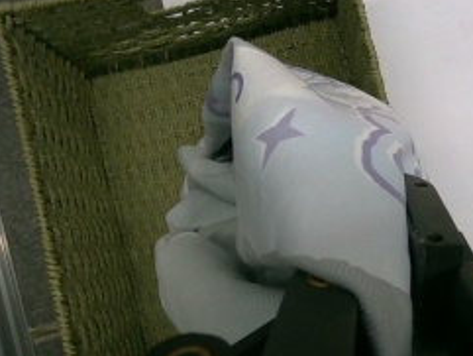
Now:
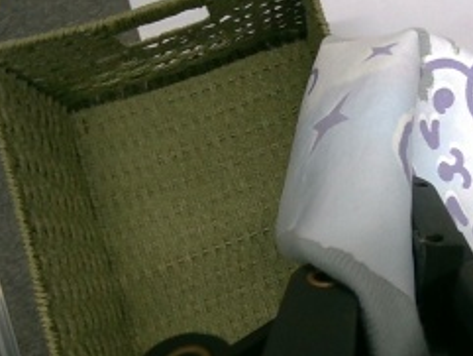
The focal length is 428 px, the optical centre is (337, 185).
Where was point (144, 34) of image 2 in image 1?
[168, 2]
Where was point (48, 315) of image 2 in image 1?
[59, 289]
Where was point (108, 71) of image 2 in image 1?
[129, 39]
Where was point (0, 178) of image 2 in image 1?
[11, 136]
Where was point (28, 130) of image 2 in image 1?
[45, 96]
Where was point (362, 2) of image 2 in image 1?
out of view
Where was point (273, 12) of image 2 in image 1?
out of view
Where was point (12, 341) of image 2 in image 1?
[17, 298]
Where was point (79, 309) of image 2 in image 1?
[90, 283]
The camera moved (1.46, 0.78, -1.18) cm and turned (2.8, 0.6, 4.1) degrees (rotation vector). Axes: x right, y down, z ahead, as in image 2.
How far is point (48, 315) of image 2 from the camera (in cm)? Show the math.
Same point in image 1: (59, 289)
Lens distortion: small
Corrected for the turn = (59, 289) rotated by (-2.8, -0.6, -4.1) degrees = (58, 333)
Shift in y = 333 - 315 = 18 px
Pixels from centre = 333 - 185 = 148 px
Depth = (focal length * move down - pixels from centre * move ahead) / shift = (428 * 0.78 - 148 * (-1.18)) / 18 = (333.84 - (-174.64)) / 18 = 508.48 / 18 = 28.2 cm
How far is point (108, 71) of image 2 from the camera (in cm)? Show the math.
Same point in image 1: (129, 39)
Lens distortion: small
Corrected for the turn = (129, 39) rotated by (-2.8, -0.6, -4.1) degrees = (117, 76)
Shift in x = 117 - 108 = 9 px, too small to triangulate
Depth by eye ≈ 38.7 cm
